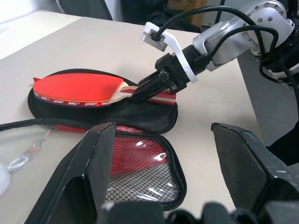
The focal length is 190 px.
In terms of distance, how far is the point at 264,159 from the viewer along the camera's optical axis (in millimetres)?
64

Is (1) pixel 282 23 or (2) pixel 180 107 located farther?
(2) pixel 180 107

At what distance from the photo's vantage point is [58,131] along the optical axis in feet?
0.950

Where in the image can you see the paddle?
(76,88)

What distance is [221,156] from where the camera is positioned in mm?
93

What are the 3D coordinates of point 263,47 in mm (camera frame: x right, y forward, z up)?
(154, 248, 91)

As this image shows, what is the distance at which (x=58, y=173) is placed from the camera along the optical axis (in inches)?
2.43

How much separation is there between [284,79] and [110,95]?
0.909ft

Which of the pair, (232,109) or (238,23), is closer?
(238,23)

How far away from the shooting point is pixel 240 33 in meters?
0.250

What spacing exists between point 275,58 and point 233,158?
248 millimetres

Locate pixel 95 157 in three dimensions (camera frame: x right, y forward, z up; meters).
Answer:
(-0.021, 0.067, -0.017)

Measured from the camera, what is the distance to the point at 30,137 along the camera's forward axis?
11.00 inches

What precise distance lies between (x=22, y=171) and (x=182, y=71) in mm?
264

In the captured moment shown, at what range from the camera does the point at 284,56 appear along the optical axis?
0.821ft

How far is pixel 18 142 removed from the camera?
27.2 cm

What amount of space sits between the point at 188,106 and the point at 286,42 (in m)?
0.180
